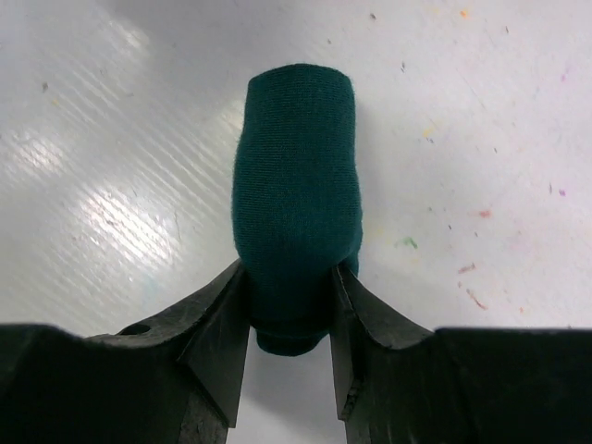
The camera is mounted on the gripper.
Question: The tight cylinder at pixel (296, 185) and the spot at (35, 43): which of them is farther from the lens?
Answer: The spot at (35, 43)

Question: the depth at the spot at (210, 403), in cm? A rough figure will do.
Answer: ~8 centimeters

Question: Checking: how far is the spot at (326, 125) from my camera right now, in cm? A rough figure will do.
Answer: ~12 centimeters

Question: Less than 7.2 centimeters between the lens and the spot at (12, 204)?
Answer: Nope

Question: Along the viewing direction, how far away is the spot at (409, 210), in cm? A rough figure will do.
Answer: ~17 centimeters

